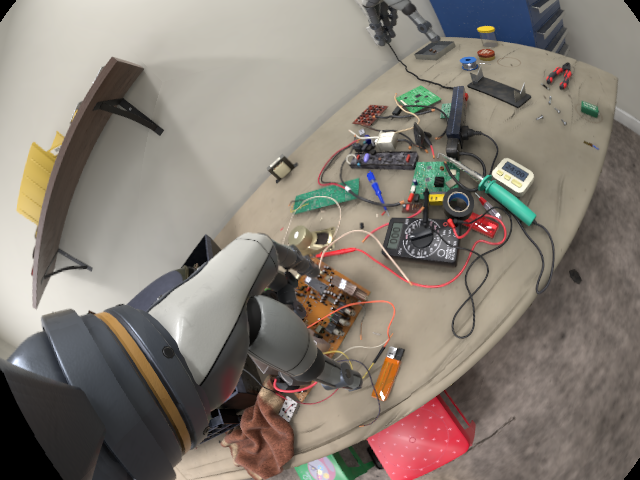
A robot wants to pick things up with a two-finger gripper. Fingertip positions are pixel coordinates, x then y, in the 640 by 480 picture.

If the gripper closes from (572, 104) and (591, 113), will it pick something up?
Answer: No

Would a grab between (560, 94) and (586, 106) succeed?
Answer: No

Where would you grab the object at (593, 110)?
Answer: [[576, 105], [603, 118]]

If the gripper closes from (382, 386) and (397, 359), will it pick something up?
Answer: No

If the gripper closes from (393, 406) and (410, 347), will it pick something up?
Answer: No

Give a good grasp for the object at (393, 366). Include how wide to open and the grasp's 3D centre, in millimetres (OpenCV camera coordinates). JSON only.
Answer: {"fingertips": [[376, 368], [404, 378]], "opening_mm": 45, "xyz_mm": [99, 190, 284]}

